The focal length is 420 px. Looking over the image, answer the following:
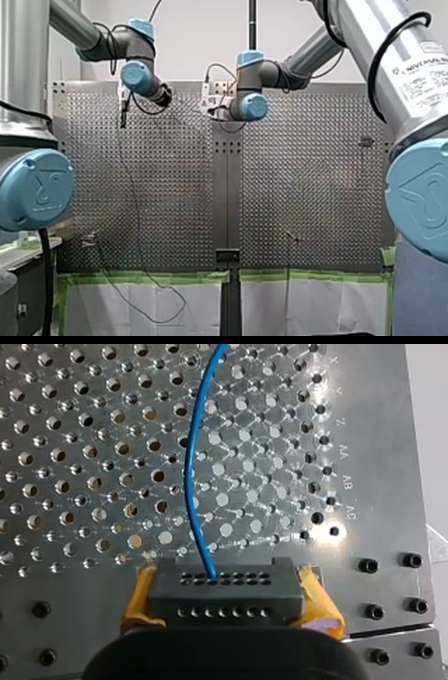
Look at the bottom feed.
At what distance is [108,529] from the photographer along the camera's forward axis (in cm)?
26.8

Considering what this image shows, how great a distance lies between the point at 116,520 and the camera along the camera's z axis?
268 mm

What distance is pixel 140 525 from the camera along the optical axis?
0.883ft

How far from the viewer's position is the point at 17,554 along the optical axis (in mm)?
264

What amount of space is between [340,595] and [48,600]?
0.188 meters

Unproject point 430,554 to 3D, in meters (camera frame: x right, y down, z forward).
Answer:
(0.145, 0.030, 0.298)

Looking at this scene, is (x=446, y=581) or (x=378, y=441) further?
(x=446, y=581)

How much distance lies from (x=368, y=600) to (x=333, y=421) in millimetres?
120

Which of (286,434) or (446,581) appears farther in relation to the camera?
(446,581)

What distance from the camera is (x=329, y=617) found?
0.111 meters

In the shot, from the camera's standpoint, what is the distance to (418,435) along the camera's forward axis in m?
0.298

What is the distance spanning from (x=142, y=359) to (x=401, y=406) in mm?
171

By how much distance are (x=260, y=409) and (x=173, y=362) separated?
0.206ft

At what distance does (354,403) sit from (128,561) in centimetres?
18.0

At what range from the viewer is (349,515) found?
279 mm

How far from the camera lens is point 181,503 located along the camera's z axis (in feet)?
0.889

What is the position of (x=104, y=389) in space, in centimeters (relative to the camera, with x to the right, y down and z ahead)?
(-7.6, -7.8, 26.9)

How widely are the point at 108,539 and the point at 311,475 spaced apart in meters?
0.138

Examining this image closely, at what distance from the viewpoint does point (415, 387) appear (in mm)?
296

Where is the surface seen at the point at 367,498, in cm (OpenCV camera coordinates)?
(9.4, -0.9, 28.0)

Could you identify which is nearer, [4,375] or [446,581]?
[4,375]
